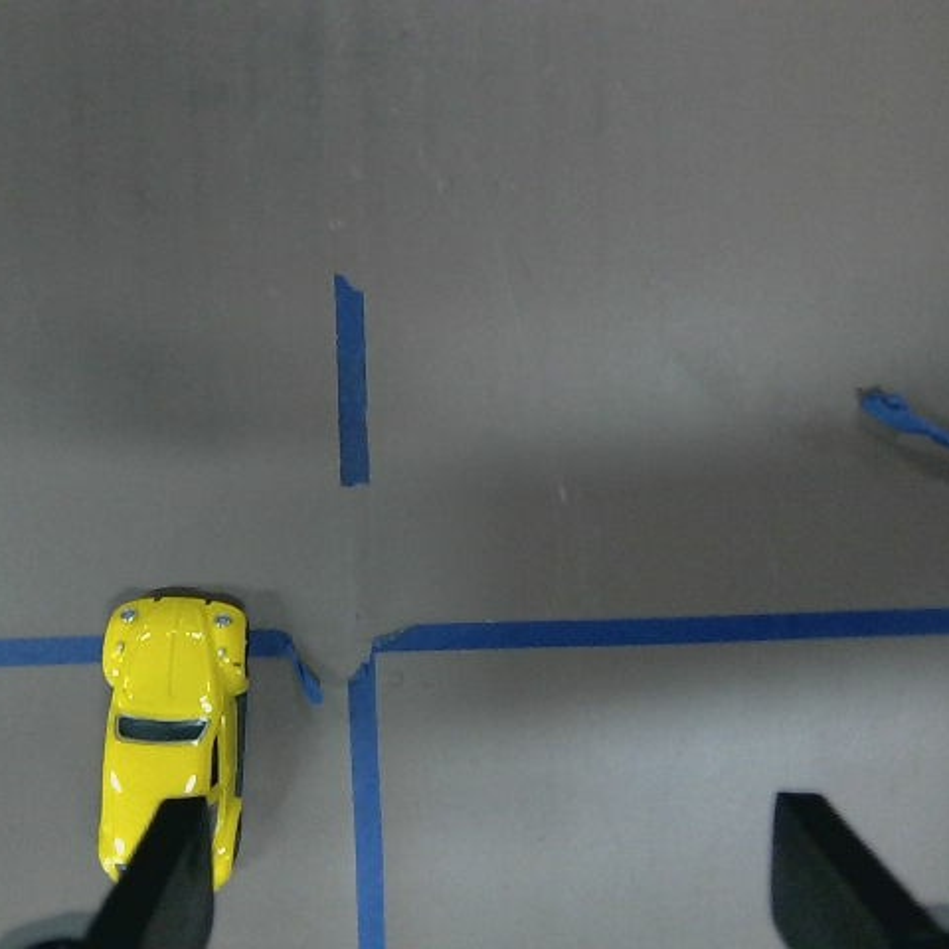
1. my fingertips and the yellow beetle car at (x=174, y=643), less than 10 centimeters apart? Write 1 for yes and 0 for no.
0
